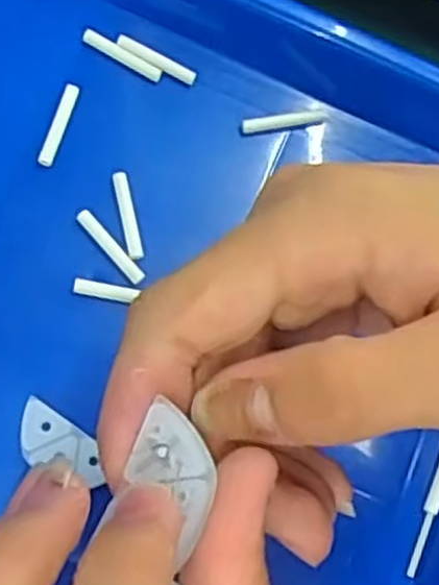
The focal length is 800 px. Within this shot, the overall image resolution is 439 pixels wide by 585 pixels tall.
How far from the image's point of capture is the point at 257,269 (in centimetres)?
16.5

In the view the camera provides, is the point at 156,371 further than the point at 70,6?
No

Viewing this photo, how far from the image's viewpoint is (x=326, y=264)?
0.539 feet

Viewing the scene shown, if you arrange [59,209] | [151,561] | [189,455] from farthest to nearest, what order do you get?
[59,209]
[189,455]
[151,561]

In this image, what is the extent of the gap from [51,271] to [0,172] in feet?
0.140

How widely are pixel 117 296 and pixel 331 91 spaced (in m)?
0.120

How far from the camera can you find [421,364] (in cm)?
15.5

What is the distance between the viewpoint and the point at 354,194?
0.540 ft

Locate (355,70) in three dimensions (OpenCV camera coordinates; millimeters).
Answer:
(52, -86, 310)

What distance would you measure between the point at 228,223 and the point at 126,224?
3.9 cm

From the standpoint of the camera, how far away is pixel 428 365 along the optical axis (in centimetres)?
15.5

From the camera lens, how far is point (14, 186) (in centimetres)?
29.6

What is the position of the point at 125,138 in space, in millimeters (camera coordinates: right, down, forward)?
(-36, -59, 306)

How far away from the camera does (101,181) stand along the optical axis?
301 mm

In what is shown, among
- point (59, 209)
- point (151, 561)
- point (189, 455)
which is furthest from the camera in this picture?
point (59, 209)

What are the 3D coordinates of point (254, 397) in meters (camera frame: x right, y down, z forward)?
(0.007, 0.022, 0.166)

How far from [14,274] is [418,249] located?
0.171 m

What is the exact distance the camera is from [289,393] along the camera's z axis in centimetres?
16.0

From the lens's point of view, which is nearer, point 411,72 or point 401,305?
point 401,305

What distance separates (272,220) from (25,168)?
16.0 centimetres

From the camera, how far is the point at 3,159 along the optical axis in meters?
0.298

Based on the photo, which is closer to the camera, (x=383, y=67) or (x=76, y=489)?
(x=76, y=489)

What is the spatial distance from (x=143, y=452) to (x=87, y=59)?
7.72 inches
